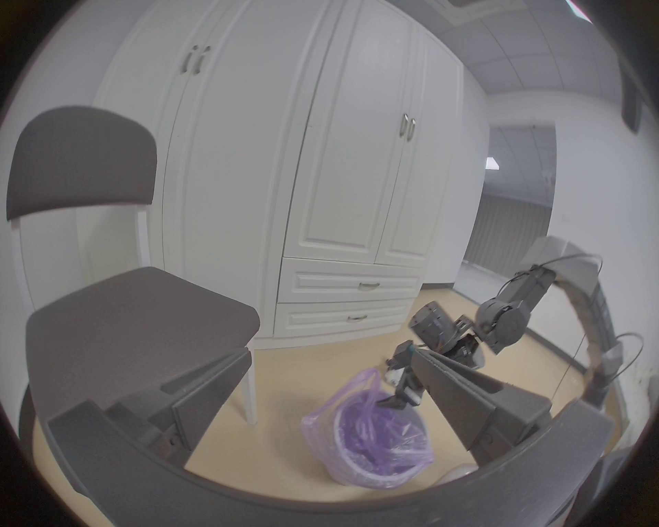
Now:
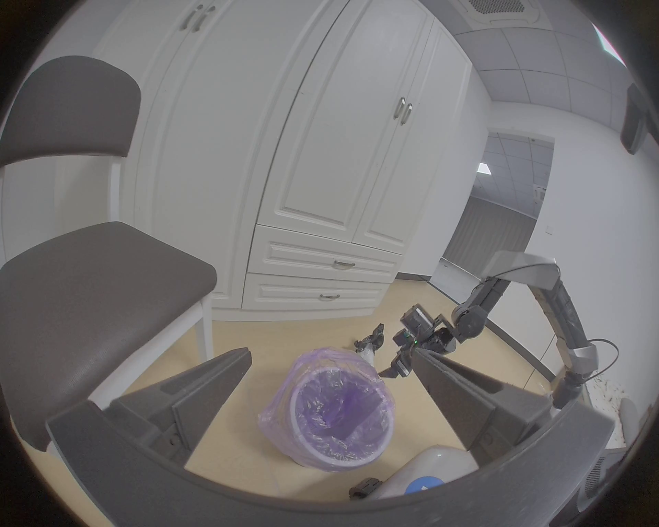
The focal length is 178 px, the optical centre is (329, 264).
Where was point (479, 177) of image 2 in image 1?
[488, 174]
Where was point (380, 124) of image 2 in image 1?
[388, 145]
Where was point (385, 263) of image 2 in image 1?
[408, 279]
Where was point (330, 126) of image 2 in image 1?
[342, 155]
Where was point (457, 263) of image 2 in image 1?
[479, 264]
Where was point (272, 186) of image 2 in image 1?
[294, 220]
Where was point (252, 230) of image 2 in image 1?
[278, 262]
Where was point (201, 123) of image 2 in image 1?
[219, 166]
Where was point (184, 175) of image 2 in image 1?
[209, 216]
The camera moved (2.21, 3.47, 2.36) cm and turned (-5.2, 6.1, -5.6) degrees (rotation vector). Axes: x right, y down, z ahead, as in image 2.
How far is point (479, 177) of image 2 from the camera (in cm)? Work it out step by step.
In image 1: (488, 174)
Lens distortion: too large to triangulate
Estimated depth: about 374.0 cm
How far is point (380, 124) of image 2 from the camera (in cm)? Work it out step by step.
In image 1: (388, 145)
Lens distortion: too large to triangulate
Estimated depth: about 54.7 cm
